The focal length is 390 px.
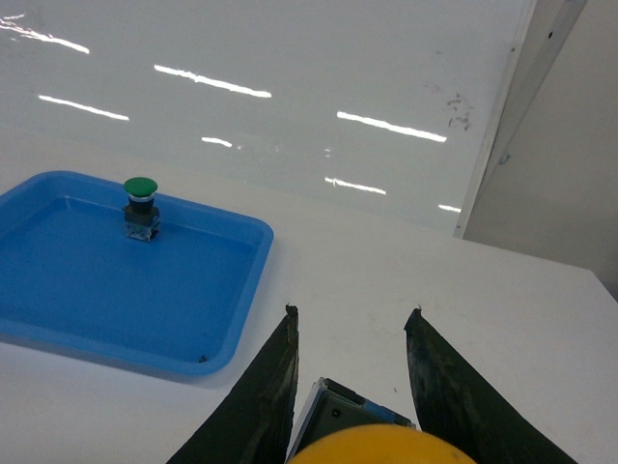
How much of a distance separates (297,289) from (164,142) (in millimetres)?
381

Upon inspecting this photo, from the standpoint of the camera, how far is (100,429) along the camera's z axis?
0.314 meters

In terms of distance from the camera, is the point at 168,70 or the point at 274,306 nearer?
the point at 274,306

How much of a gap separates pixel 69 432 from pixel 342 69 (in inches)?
23.97

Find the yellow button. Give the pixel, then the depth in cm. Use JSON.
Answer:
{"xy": [372, 448], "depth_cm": 6.2}

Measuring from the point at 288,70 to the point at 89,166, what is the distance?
0.358 meters

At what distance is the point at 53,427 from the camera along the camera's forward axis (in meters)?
0.308

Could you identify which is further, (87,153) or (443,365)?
(87,153)

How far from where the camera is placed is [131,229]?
0.486 metres

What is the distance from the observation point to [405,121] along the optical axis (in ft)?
2.217

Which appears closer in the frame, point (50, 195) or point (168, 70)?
point (50, 195)

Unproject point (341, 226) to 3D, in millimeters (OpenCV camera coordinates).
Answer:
(44, -24, 646)

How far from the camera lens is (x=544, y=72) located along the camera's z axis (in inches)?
23.86

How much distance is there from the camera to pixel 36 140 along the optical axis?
2.121 feet

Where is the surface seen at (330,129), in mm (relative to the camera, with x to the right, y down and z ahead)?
(28, -195, 674)

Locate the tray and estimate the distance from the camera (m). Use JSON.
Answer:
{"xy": [242, 291], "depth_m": 0.430}

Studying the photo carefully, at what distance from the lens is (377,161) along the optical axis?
69.1 cm

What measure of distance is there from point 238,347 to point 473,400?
0.361m

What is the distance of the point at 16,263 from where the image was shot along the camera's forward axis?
0.425 m
